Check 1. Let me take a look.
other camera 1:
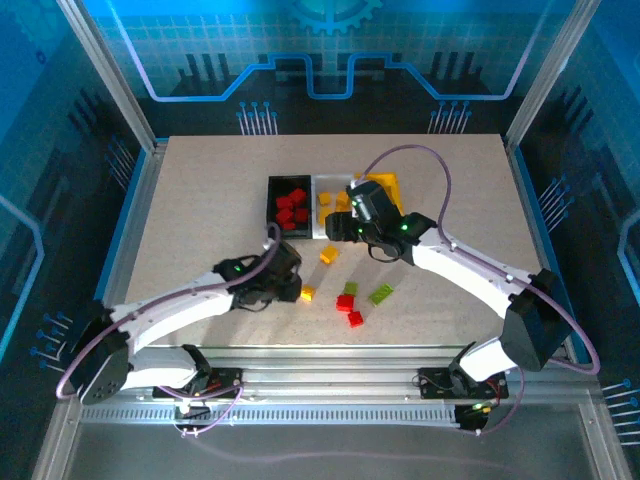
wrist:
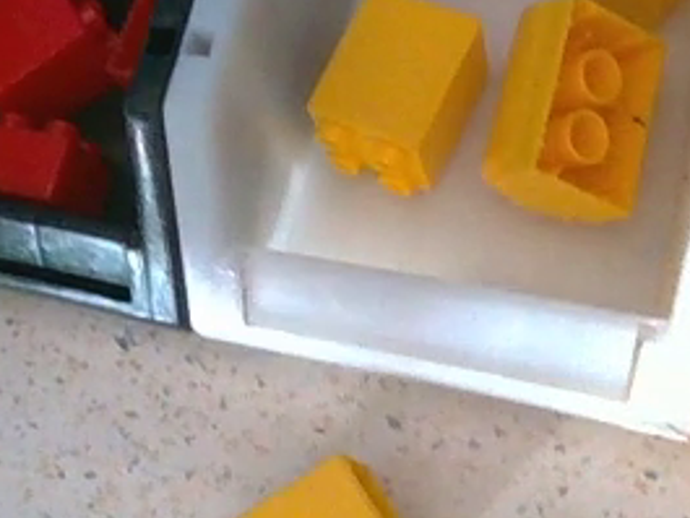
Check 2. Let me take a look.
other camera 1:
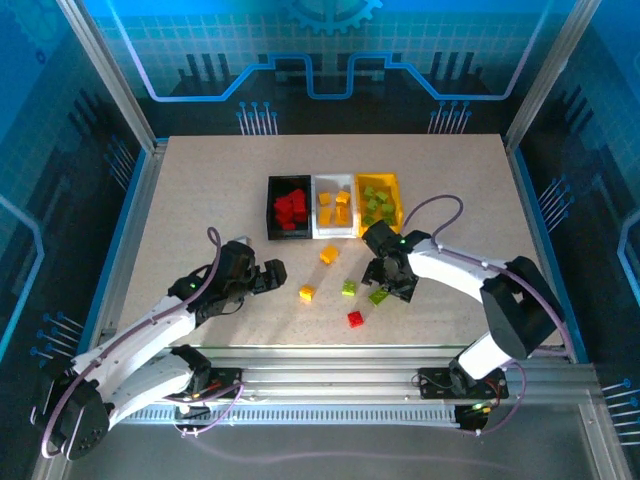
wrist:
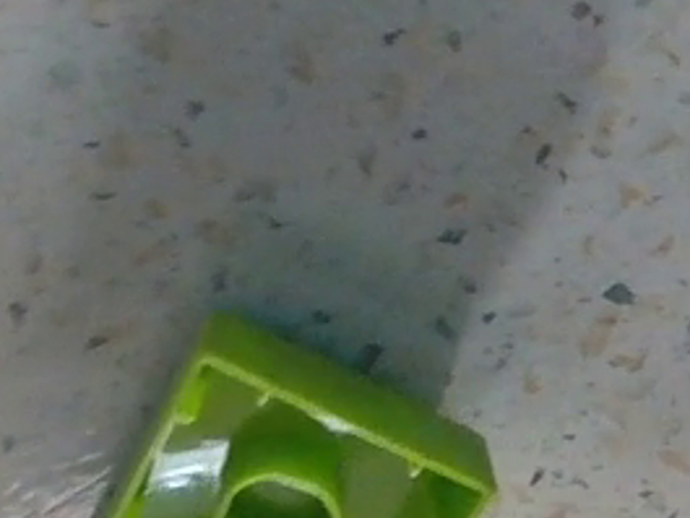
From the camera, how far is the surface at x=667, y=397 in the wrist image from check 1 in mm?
223
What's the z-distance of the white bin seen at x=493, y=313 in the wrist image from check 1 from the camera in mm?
231
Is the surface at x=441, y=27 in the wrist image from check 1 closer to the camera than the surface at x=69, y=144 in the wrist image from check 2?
No
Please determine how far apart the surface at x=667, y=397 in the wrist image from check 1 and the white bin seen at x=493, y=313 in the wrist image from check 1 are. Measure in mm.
40
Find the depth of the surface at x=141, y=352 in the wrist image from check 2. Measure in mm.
109
